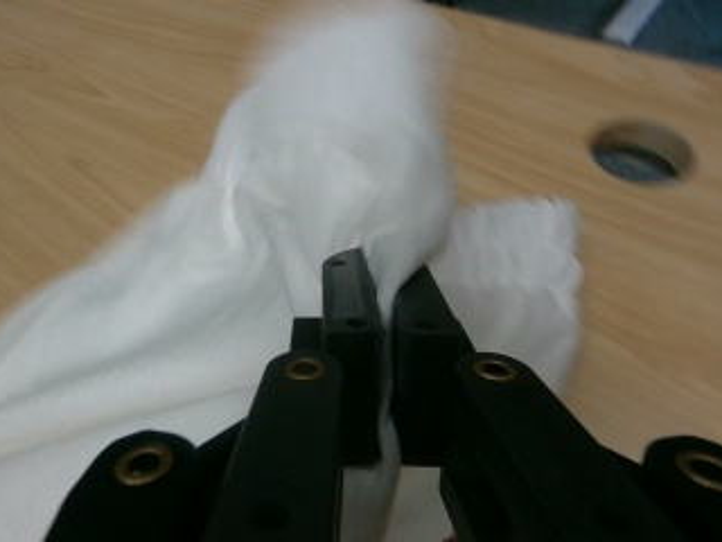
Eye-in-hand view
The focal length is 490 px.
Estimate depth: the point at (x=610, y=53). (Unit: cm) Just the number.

31.7

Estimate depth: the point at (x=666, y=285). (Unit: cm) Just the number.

22.0

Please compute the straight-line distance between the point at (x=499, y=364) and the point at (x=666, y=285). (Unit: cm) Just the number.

18.1

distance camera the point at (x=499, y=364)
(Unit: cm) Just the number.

7.5

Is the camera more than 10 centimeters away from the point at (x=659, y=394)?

yes

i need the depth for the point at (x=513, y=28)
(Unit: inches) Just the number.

13.4

